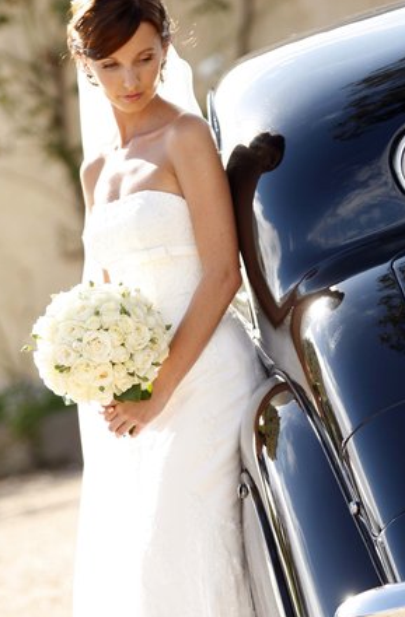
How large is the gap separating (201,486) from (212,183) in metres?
0.70

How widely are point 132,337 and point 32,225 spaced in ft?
51.8

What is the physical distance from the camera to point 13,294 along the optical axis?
21.8 metres

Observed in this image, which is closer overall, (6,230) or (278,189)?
(278,189)

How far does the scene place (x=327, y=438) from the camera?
18.4 ft

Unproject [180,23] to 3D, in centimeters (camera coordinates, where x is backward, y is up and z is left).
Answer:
(-2164, 226, 18)

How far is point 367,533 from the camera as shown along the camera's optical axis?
529 cm

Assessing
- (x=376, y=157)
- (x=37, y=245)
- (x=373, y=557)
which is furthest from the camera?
(x=37, y=245)

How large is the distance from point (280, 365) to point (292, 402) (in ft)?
1.01

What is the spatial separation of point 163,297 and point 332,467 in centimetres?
119

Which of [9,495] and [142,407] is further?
[9,495]

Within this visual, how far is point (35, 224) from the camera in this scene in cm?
2189

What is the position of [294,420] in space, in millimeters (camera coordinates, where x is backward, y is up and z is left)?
(-5803, -238, -196)

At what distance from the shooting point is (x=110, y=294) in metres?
6.34

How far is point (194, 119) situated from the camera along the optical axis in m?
6.50

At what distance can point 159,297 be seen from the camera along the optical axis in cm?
663

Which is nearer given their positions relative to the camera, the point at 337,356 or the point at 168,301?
the point at 337,356

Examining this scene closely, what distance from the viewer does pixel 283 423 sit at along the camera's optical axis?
5.86m

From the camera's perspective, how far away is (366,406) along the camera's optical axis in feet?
17.7

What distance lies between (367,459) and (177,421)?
120cm

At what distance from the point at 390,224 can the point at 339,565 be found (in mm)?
1014

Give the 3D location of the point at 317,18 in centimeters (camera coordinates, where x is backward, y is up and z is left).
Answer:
(-2191, 232, -92)

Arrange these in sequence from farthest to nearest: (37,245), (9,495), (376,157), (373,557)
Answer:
(37,245), (9,495), (376,157), (373,557)
